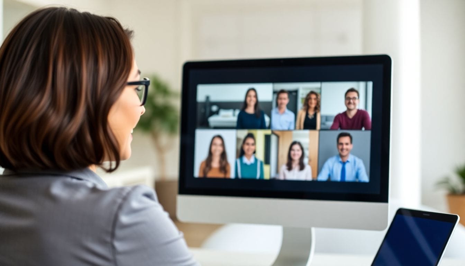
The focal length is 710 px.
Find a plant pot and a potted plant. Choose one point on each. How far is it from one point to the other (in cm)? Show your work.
Plant pot: at (167, 195), depth ~ 392.6 cm
Potted plant: at (161, 135), depth ~ 431.7 cm
Offset in the image plane ~ 34.2 cm
Depth offset = 431.7 - 392.6 = 39.1 cm
Total distance = sqrt(offset in the image plane**2 + depth offset**2) = sqrt(34.2**2 + 39.1**2) = 51.9 cm
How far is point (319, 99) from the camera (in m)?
1.659
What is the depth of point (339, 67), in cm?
165.4
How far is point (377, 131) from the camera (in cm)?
163.6
